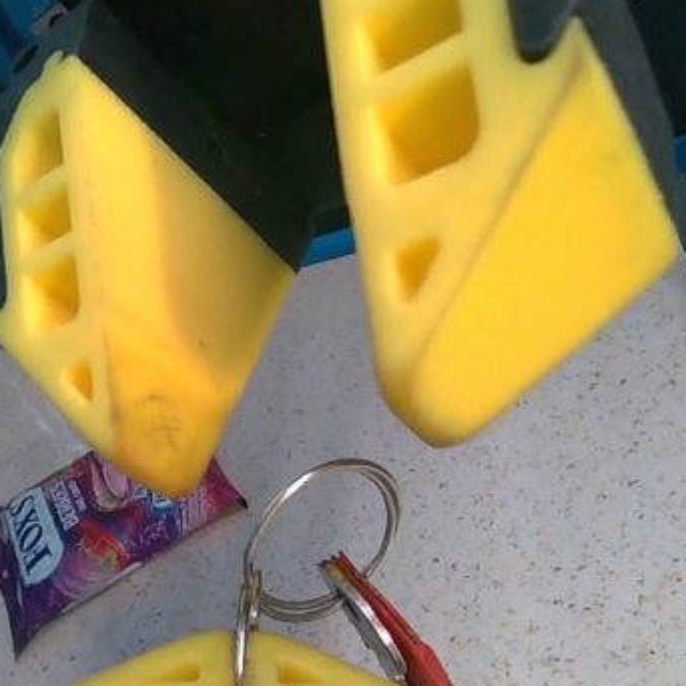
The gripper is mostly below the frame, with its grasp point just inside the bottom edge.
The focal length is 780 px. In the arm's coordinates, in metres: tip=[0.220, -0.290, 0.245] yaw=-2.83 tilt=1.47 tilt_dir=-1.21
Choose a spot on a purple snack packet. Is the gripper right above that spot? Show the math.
Purple snack packet: at (89, 524)
Where the gripper would land: below the picture
Offset right in the picture ≈ -0.188 m
Offset up in the picture ≈ 0.294 m
Picture right, in the arm's axes = (cos(yaw), sin(yaw)) = (cos(-2.83), sin(-2.83)) = (-0.952, -0.307)
Picture up, in the arm's axes = (-sin(yaw), cos(yaw)) = (0.307, -0.952)
Move = offset right × picture right + offset up × picture up = -0.188 × (-0.952, -0.307) + 0.294 × (0.307, -0.952) = (0.269, -0.222) m
Target = tip + move = (0.220, -0.290) + (0.269, -0.222) = (0.489, -0.512) m
Length of the move = √(0.269² + (-0.222)²) = 0.349 m
Lined up (within 0.02 m)? 0.349 ≥ 0.02, so no
